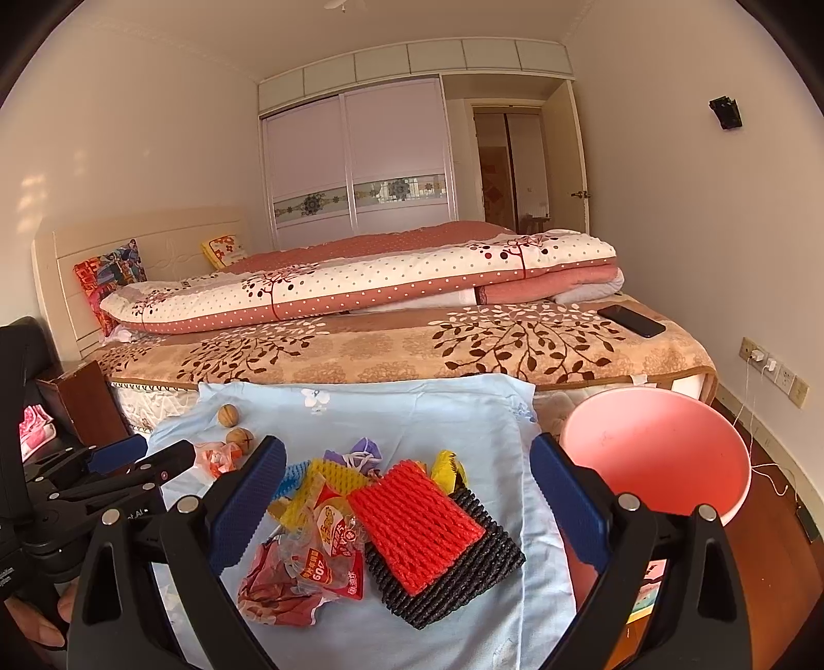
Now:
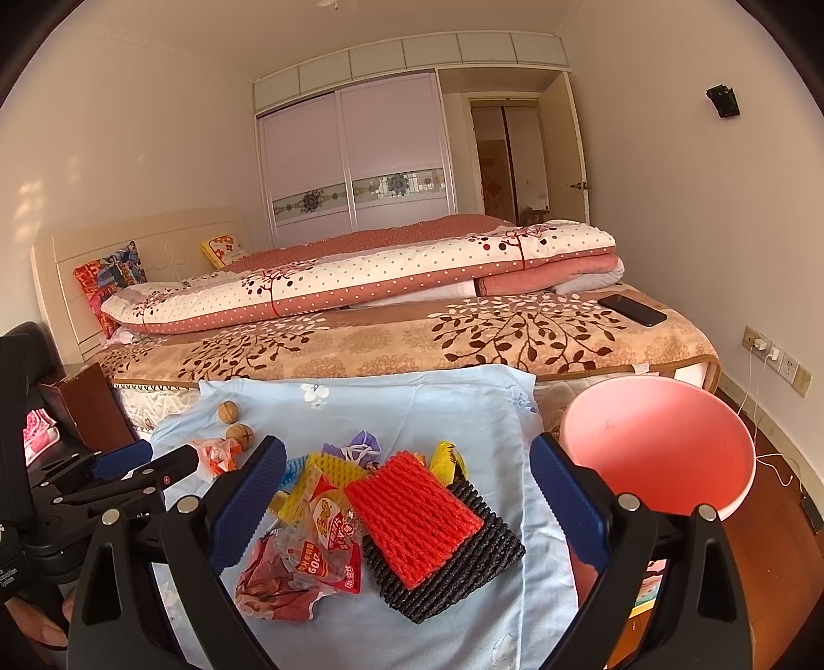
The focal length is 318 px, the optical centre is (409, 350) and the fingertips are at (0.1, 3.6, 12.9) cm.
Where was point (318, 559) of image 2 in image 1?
[323, 566]
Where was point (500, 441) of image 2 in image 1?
[500, 450]
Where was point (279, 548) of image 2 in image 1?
[283, 555]
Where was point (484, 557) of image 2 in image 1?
[485, 565]
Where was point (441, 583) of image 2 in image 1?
[442, 590]
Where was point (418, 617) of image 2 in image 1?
[420, 623]
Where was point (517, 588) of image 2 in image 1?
[517, 595]
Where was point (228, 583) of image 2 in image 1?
[229, 585]
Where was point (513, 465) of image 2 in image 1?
[513, 474]
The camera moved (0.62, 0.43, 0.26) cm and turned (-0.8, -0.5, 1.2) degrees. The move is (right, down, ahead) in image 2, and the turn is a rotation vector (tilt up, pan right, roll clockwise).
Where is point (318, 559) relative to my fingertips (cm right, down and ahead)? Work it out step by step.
In image 1: (323, 566)
Lens distortion: too large to triangulate
Estimated depth: about 16.4 cm
Right of the camera: about -5.7 cm
Down from the camera: about 13.3 cm
From the fingertips = (right, down, depth) - fingertips = (-5.7, 13.3, 16.4) - (0.1, 3.6, 12.9) = (-5.8, 9.7, 3.5) cm
Between the fingers? no
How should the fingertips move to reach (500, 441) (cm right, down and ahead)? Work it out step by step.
In image 1: (500, 450)
Lens distortion: small
Without the rotation = (500, 450) rotated by (0.8, 0.5, -1.2) degrees = (505, 443)
Disparity in x = 505 - 500 = 5 px, too small to triangulate
Estimated depth: about 31.0 cm
Right of the camera: about 9.4 cm
Down from the camera: about 9.4 cm
From the fingertips = (right, down, depth) - fingertips = (9.4, 9.4, 31.0) - (0.1, 3.6, 12.9) = (9.3, 5.8, 18.1) cm
Between the fingers? no
